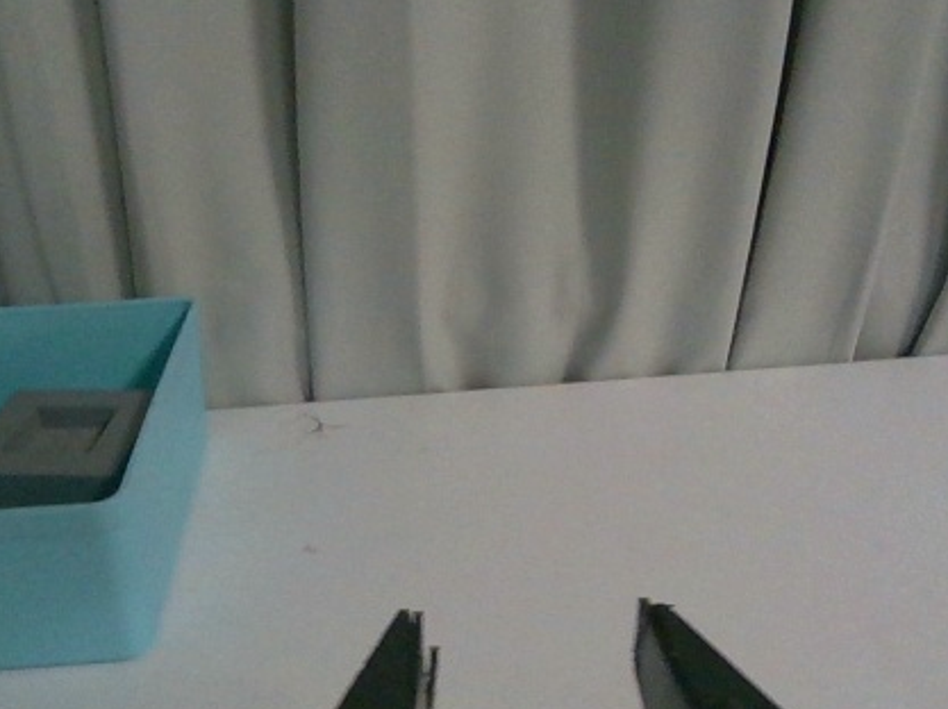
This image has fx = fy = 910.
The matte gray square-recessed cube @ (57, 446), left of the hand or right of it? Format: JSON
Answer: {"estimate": "left"}
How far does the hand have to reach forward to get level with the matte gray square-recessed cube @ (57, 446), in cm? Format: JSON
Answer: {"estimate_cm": 34.3}
